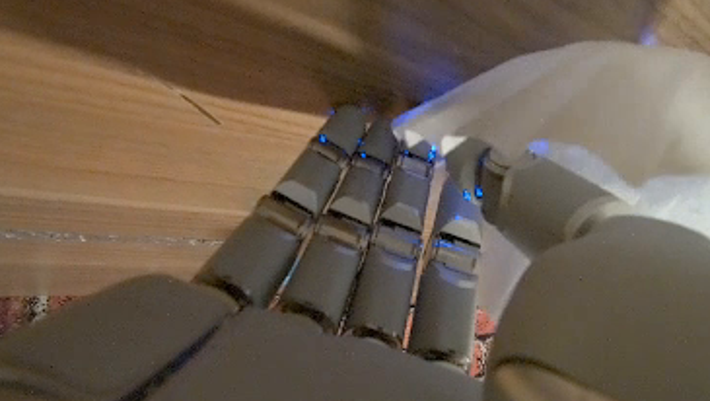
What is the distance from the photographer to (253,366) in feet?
0.214

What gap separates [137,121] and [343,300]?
3.90 inches

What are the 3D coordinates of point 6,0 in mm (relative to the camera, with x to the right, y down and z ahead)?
(-75, -40, 113)

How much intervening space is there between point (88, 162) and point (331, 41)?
0.369 feet

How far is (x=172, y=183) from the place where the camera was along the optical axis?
0.685 ft

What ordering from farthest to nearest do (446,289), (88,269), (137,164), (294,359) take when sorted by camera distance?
(88,269), (137,164), (446,289), (294,359)

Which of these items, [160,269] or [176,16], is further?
[160,269]

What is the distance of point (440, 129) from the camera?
0.135 metres

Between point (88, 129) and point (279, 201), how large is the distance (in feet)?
0.285

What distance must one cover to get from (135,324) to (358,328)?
0.158ft

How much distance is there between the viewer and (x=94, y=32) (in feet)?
0.399

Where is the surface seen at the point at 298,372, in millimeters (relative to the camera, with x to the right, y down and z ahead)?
(-8, 24, 65)

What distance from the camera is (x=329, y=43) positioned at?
128mm

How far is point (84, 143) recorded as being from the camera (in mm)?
170

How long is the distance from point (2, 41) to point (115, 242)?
0.172 meters

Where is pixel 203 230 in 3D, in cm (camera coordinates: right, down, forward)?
(-8.6, 1.8, 27.1)

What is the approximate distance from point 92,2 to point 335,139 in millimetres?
62

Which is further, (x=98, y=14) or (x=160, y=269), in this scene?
(x=160, y=269)

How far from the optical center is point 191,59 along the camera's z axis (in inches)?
5.21

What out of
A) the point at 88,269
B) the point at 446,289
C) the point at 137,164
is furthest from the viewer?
the point at 88,269

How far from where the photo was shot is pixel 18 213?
223 mm

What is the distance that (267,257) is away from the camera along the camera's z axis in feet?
0.339
